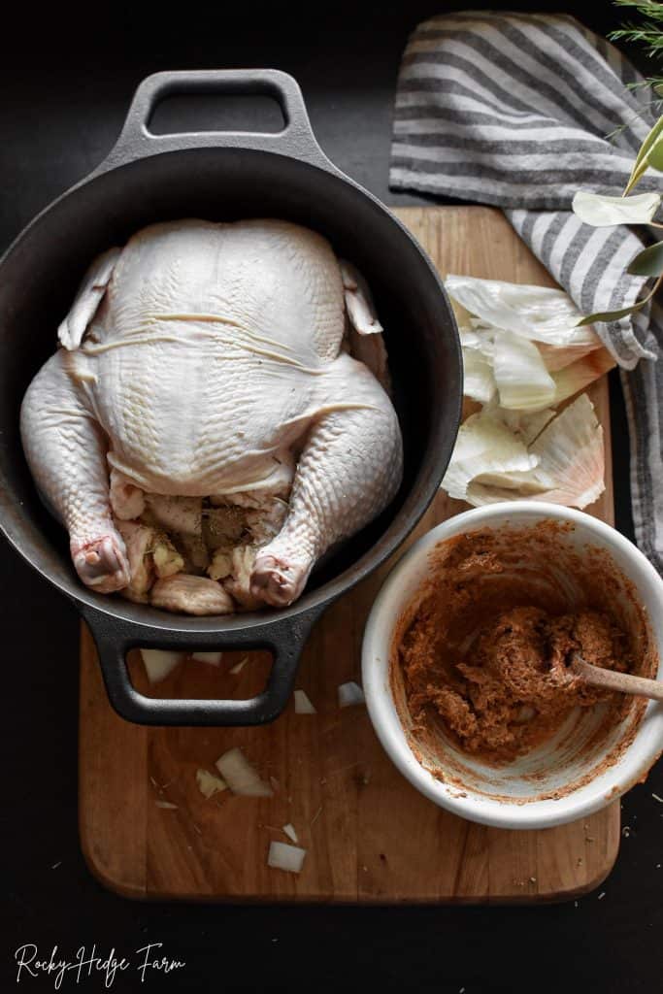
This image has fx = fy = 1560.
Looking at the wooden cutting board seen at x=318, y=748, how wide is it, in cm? 35.6 centimetres
